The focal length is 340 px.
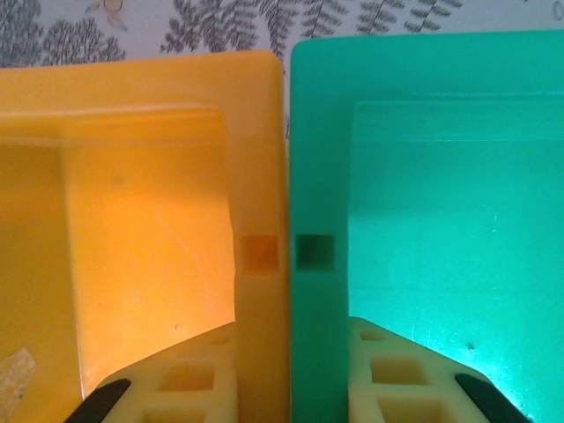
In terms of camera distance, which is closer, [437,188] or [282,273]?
[282,273]

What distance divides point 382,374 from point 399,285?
0.231 feet

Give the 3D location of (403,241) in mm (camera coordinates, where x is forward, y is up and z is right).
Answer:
(131, -11, 45)

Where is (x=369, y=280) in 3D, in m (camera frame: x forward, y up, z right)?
(0.135, -0.027, 0.033)

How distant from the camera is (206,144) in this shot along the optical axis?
136 millimetres

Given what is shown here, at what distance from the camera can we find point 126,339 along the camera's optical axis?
0.505 ft

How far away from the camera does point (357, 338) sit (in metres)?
0.079

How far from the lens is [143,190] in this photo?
144mm

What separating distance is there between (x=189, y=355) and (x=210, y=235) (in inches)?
2.95

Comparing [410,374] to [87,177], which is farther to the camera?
[87,177]

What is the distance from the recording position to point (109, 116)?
0.225 ft

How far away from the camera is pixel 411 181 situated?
12.7 centimetres

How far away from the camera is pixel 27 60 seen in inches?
5.94

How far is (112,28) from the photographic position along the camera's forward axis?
144 millimetres

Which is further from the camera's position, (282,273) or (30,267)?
(30,267)

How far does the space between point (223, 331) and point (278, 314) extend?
0.026 m

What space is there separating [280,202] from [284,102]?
1.7 cm
